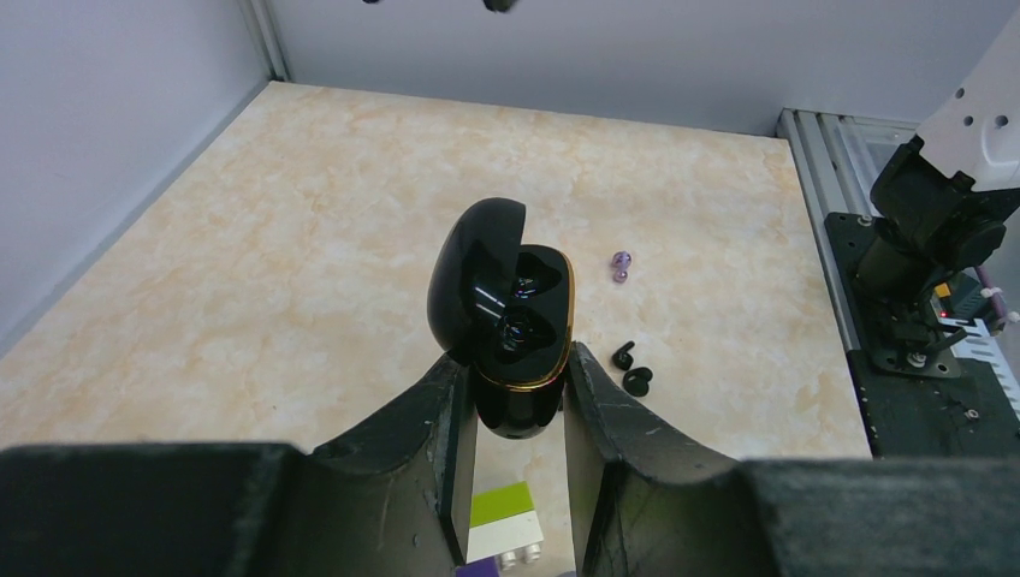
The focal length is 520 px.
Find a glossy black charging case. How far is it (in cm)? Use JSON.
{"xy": [500, 289], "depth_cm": 12.0}
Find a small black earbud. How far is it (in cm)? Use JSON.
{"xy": [639, 375], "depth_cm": 42.3}
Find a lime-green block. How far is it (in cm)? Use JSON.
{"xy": [497, 504], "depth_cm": 33.2}
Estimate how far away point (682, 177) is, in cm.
60.4
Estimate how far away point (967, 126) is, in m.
0.352
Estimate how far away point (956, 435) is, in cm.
39.5
